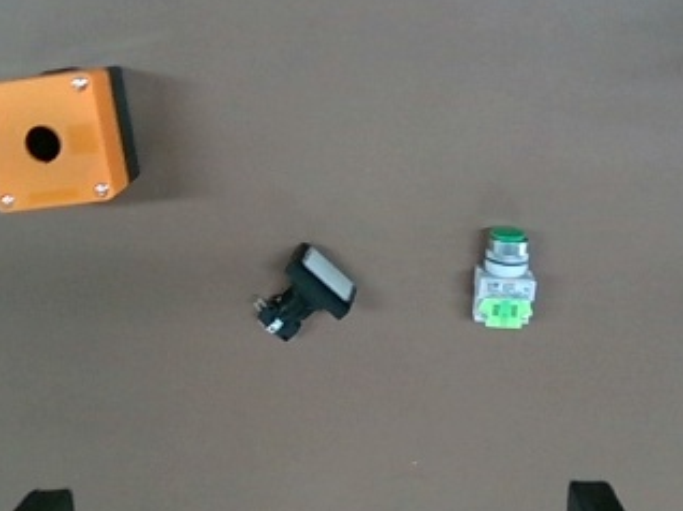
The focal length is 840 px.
From where the picture was taken, the orange box located at x=54, y=140 is about 0.504 meters away.
The distance of pixel x=112, y=290 from the orange box located at x=54, y=140 is about 0.126 meters.
A string stretched from pixel x=265, y=288 to pixel x=185, y=16 would measure 0.191 meters.
In the real scene, pixel x=533, y=74 and pixel x=297, y=295 are separated by 0.215 meters, point to point.
The image puts pixel x=533, y=74 at a depth of 0.532 meters.
The distance from the camera to pixel x=185, y=16 comes out to 0.528 meters.
